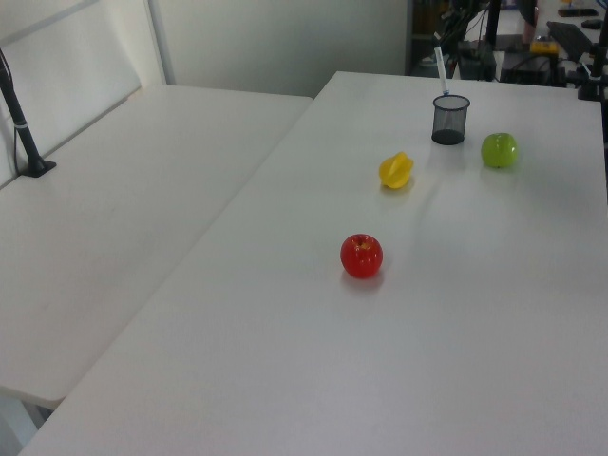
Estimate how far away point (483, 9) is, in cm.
126.4
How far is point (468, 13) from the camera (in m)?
1.304
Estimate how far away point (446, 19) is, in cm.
127.1
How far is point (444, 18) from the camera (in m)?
1.273
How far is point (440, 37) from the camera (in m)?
1.343
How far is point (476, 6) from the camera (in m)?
1.250
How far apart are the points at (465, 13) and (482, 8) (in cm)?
4.7
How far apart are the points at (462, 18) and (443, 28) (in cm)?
4.6
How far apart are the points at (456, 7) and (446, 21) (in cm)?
3.7
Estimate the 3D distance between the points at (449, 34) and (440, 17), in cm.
9.1
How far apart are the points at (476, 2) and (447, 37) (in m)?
0.131
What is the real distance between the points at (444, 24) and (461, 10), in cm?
4.5
